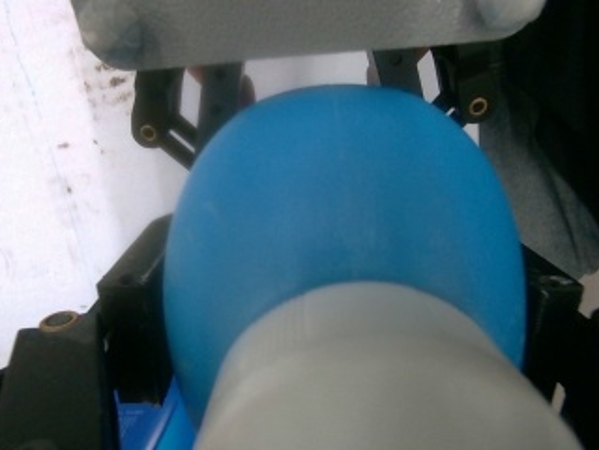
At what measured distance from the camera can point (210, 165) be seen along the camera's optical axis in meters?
0.083

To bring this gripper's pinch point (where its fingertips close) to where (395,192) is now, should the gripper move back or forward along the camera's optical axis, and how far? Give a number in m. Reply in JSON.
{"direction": "back", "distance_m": 0.034}

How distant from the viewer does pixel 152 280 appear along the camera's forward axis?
89 mm

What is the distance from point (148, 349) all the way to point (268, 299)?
3.3 cm

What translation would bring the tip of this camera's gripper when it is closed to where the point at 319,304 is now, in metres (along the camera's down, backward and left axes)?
(0.005, 0.047, 0.001)

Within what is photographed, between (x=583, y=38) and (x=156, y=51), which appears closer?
(x=156, y=51)

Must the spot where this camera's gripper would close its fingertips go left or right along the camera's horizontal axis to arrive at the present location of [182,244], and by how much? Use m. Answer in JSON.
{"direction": "left", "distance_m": 0.027}

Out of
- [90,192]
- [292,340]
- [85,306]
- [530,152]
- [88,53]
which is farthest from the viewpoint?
[530,152]

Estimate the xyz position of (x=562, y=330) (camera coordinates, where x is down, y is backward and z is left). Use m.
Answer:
(0.022, -0.086, -0.054)

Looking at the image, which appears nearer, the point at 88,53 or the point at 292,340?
the point at 292,340

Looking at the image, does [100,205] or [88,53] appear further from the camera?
[100,205]

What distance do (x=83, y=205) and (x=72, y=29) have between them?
11.9 cm

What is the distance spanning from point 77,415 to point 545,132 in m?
0.408

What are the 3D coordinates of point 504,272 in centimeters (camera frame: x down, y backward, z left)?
(1.0, -8.3, -4.1)

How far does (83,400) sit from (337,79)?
0.814 feet

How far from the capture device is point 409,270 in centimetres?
7.7

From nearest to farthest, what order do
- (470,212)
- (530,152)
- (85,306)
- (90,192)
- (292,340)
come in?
1. (292,340)
2. (470,212)
3. (90,192)
4. (85,306)
5. (530,152)

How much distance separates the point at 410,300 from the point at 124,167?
264 mm

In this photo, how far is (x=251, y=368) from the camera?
5.9 centimetres

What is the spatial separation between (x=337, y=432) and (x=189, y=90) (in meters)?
0.256

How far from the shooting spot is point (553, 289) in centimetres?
8.6

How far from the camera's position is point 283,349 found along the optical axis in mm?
60

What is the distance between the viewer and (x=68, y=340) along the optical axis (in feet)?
0.246

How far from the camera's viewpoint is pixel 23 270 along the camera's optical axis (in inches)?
11.95

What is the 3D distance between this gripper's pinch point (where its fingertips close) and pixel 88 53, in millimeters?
239

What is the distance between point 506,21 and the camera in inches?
3.60

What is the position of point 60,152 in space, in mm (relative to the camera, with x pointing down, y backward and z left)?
(-51, -279, 170)
